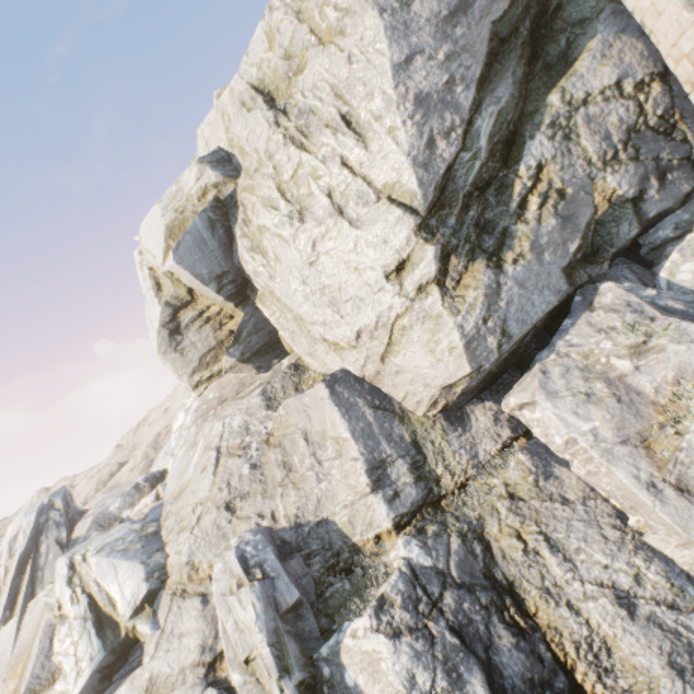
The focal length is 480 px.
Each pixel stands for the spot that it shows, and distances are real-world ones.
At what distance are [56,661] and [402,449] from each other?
42.1ft

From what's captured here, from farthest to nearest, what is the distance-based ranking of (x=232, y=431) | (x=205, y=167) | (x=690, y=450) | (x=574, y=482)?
(x=205, y=167) → (x=232, y=431) → (x=574, y=482) → (x=690, y=450)

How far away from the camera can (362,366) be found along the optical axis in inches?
592

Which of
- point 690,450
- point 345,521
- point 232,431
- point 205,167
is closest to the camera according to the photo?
point 690,450

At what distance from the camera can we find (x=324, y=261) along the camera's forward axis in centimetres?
1480

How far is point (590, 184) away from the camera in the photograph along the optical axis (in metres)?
13.1

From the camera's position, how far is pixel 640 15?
13444mm

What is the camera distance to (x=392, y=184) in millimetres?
13008

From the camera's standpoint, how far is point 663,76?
1352cm

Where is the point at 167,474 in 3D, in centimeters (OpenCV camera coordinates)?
(-734, 525, 1881)

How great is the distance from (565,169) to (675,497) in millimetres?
8256

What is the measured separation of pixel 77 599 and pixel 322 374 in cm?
1117

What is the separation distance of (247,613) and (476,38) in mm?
15623

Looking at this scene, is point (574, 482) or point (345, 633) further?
point (574, 482)

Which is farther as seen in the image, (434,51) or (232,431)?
(232,431)

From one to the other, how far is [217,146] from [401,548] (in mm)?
16476

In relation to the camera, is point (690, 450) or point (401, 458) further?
point (401, 458)

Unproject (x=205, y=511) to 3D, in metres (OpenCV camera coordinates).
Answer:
(-4.67, 5.41, 15.13)

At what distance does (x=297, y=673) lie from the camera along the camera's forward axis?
33.9ft

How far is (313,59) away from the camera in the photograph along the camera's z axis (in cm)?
1497

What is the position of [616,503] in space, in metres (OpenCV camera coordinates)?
(5.97, 3.54, 11.01)

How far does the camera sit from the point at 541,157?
13.2 meters

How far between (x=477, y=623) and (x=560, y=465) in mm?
4235
